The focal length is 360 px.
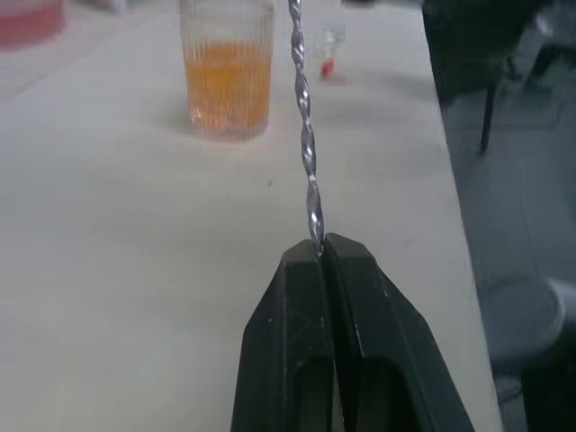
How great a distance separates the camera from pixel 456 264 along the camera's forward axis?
211mm

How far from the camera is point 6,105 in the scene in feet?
0.992

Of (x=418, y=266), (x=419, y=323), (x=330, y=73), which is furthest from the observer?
(x=330, y=73)

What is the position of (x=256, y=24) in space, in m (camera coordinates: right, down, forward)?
(-0.022, -0.131, 0.244)

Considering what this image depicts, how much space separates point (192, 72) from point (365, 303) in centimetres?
25.1

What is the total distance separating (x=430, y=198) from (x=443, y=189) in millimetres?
18

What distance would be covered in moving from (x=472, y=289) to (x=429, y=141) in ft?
0.521

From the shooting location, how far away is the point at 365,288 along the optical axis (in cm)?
6.8

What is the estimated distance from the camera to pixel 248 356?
0.204 feet

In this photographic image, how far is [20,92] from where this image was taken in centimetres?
32.1

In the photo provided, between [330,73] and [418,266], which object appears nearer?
[418,266]

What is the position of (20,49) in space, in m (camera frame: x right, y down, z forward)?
(-0.287, -0.175, 0.374)

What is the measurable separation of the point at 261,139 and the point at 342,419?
0.253 metres

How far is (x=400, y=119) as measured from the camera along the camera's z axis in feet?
1.114

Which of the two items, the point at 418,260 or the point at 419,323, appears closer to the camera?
the point at 419,323

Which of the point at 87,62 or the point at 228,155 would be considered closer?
the point at 228,155

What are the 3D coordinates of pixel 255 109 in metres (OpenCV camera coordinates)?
(-0.027, -0.084, 0.286)

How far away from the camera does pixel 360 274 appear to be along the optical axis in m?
0.071

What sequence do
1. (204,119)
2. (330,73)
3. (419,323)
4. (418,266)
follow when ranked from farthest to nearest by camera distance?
(330,73) > (204,119) > (418,266) > (419,323)

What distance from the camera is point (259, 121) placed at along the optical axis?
296 millimetres

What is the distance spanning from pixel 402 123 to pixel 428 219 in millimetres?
131

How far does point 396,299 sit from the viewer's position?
68 millimetres

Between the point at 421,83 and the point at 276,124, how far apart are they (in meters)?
0.201
